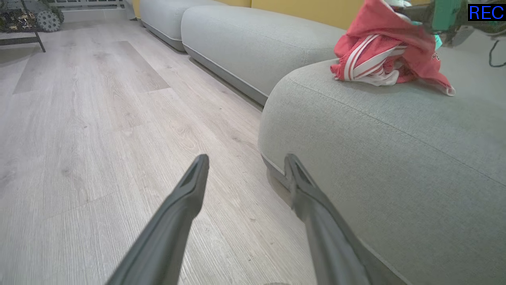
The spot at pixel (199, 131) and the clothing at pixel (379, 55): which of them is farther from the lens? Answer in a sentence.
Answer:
The spot at pixel (199, 131) is further.
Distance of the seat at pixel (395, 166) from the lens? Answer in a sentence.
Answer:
The camera is 0.293m from the seat at pixel (395, 166).
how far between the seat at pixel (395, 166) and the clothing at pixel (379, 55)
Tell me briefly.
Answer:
About 0.189m, straight-line.
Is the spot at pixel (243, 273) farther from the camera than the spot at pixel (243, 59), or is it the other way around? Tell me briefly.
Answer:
Farther: the spot at pixel (243, 59)
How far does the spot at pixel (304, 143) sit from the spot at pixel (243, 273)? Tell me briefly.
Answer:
Straight line: 0.317m.
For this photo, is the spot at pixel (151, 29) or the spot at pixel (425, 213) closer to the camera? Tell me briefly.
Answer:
Closer: the spot at pixel (425, 213)
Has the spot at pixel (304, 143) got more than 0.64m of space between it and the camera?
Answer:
No
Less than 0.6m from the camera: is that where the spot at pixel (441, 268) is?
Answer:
Yes
